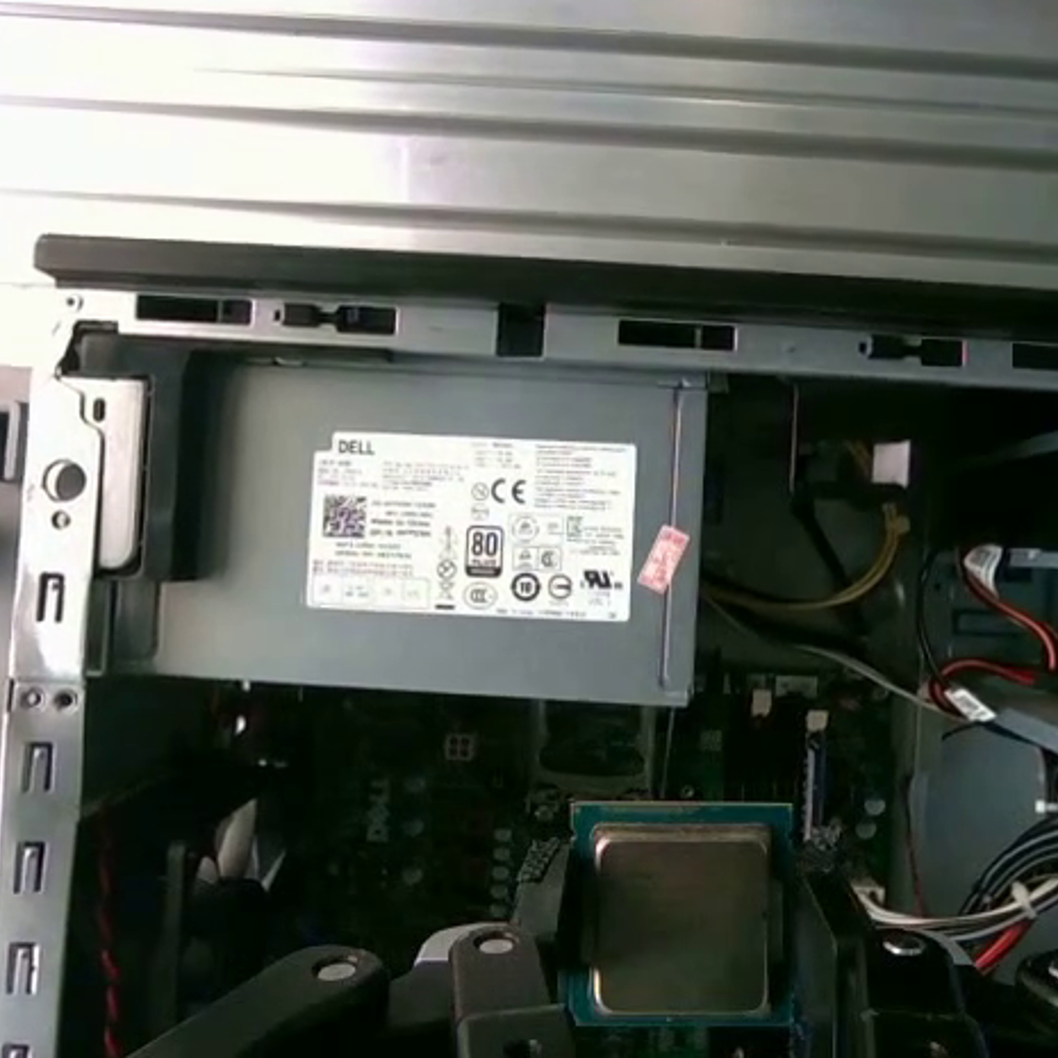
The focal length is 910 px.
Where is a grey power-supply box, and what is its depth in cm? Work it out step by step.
Pixel: (435, 529)
Opposite edges: (203, 513), (693, 541)
Apparent size = sqrt((693 - 203)^2 + (541 - 513)^2) = 491 px
True size: about 11.8 cm
Distance from the camera = focal length * true size / apparent size = 910 * 11.8 / 491 = 21.9 cm
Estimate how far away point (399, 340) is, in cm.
20.8
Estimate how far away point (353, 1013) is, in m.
0.097
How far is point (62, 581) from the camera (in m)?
0.203
